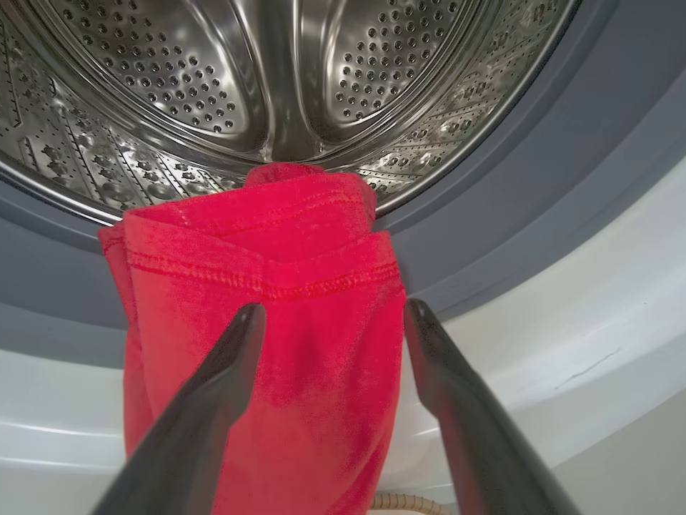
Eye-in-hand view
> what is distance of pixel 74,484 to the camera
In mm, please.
Approx. 180 mm.
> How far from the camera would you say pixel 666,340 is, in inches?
Approx. 5.7 in.
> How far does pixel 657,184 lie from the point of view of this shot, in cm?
Approx. 10.3 cm.
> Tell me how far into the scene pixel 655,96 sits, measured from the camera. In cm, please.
Approx. 8.8 cm.
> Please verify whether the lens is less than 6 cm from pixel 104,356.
No.
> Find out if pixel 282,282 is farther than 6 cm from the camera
Yes.
